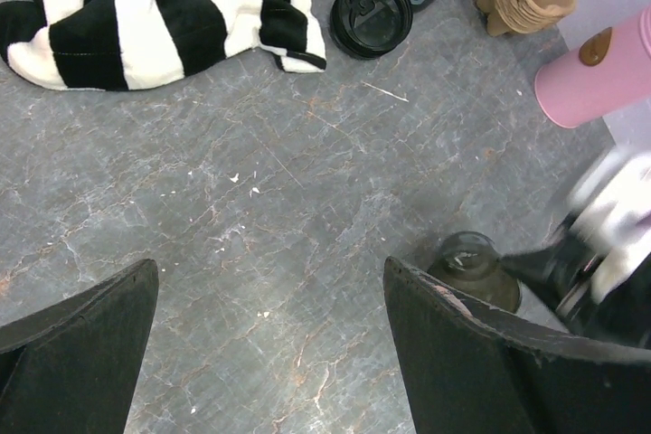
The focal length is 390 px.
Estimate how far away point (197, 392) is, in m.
0.363
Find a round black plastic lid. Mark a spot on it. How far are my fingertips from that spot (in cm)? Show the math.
Where the fingertips would meet: at (268, 267), depth ≈ 14.9 cm
Round black plastic lid: at (370, 23), depth ≈ 47.7 cm
Ahead = object depth - fingertip depth = 47.7 - 14.9 = 32.8 cm
Right of the fingertips ≈ 12.0 cm
Down from the fingertips ≈ -25.8 cm
Total distance = √(ahead² + right² + down²) = √(32.8² + 12.0² + (-25.8)²) = 43.4 cm
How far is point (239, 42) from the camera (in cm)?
42.3
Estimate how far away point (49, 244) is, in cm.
34.9
